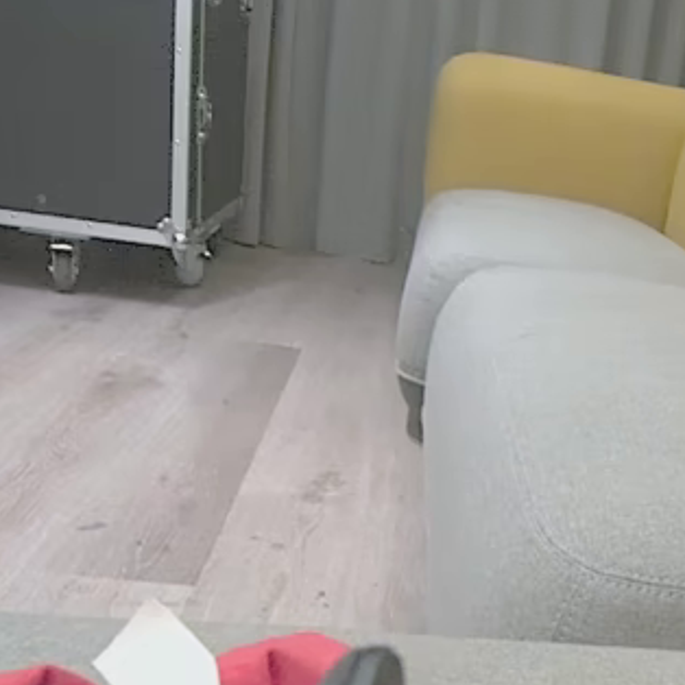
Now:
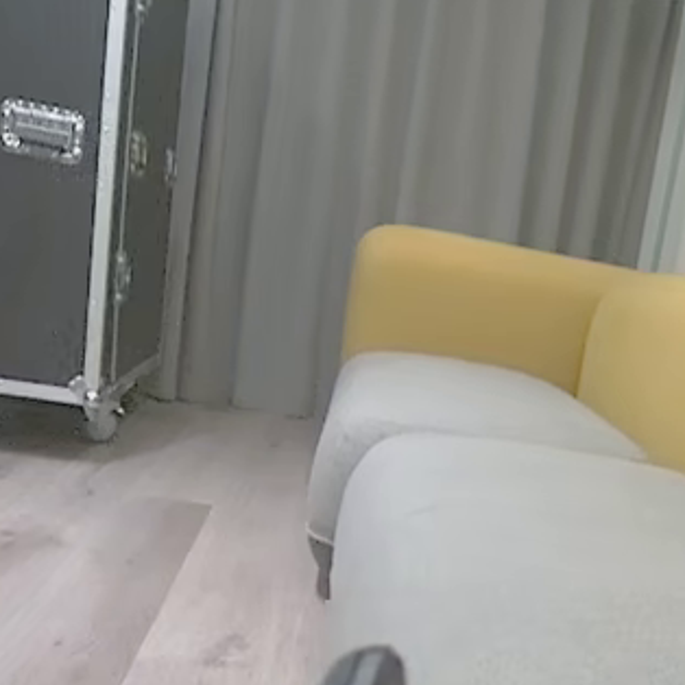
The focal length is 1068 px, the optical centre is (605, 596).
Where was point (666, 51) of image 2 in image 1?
out of view
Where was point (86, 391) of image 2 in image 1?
[174, 233]
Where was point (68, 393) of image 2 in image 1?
[157, 235]
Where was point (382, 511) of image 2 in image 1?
[476, 340]
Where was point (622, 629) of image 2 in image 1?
out of view
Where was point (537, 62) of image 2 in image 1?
out of view
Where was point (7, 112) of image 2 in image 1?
out of view
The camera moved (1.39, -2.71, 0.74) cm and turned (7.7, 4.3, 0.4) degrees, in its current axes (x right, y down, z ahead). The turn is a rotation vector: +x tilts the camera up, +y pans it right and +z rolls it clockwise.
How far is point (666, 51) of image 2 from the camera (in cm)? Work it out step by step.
In image 1: out of view, so can't triangulate
Estimated depth ~ 347.7 cm
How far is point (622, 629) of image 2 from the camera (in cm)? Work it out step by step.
In image 1: out of view, so can't triangulate
Estimated depth ~ 76.9 cm
